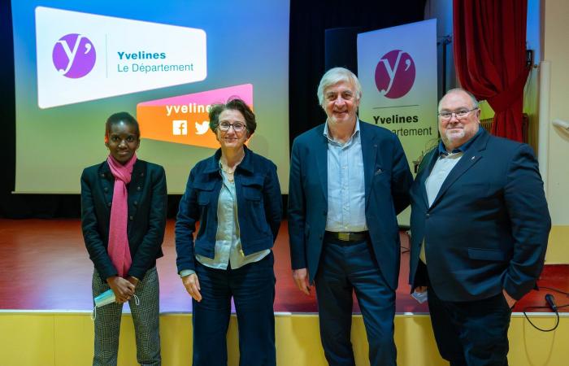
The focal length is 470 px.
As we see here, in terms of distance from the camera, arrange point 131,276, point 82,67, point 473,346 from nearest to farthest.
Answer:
point 473,346, point 131,276, point 82,67

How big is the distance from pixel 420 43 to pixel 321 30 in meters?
1.74

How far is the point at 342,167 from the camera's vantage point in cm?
184

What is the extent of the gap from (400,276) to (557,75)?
1.77 m

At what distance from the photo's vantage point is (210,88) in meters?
5.34

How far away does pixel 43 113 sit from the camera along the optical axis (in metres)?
5.55

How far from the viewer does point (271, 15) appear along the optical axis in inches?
209

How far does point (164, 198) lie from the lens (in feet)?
6.68

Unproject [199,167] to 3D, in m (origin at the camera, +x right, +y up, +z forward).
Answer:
(-0.35, 0.06, 1.91)

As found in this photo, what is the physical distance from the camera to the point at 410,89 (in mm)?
4484

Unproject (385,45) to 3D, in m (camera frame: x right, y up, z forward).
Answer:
(0.99, 1.34, 4.57)

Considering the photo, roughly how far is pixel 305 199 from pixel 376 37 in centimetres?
317

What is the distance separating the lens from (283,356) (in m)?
2.30

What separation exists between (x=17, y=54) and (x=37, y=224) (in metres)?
2.05

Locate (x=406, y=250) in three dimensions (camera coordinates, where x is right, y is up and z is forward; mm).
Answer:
(1013, -562, 3871)

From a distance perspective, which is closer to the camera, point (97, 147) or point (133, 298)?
point (133, 298)

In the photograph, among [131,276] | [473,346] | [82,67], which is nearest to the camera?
[473,346]

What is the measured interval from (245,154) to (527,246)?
3.55ft

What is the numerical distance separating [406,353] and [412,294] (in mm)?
456

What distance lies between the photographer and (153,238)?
1.98m

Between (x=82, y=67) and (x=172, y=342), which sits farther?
(x=82, y=67)

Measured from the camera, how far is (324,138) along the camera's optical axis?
1882mm

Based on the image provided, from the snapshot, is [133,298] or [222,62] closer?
[133,298]
